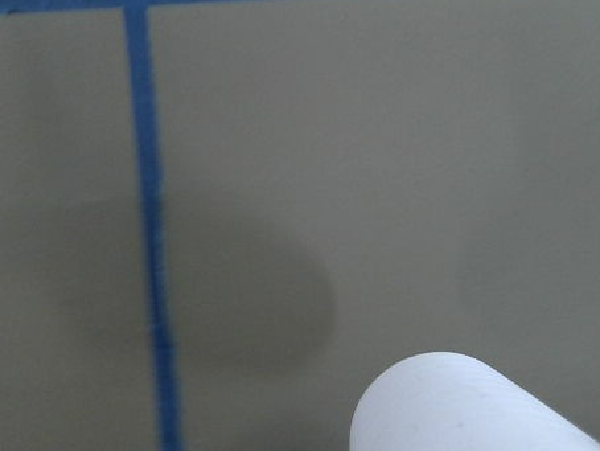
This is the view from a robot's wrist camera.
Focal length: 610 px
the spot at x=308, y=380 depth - 31 centimeters
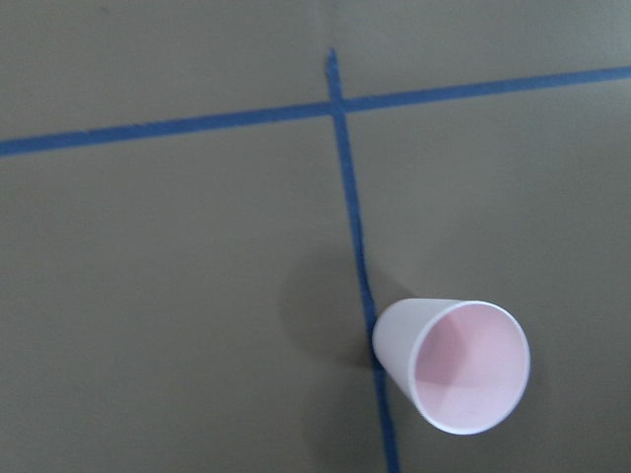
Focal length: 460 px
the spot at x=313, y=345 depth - 32 centimeters
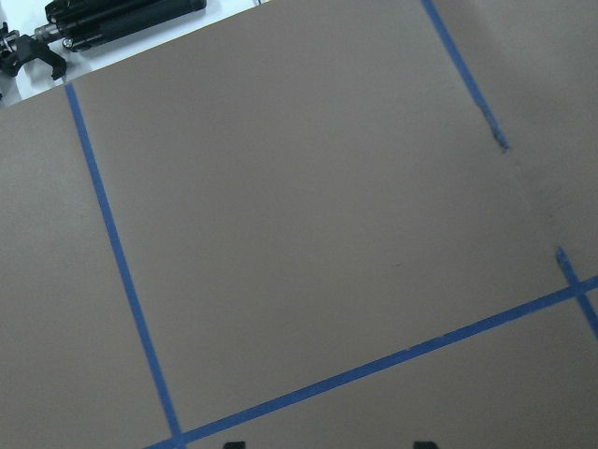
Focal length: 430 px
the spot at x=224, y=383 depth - 40 centimeters
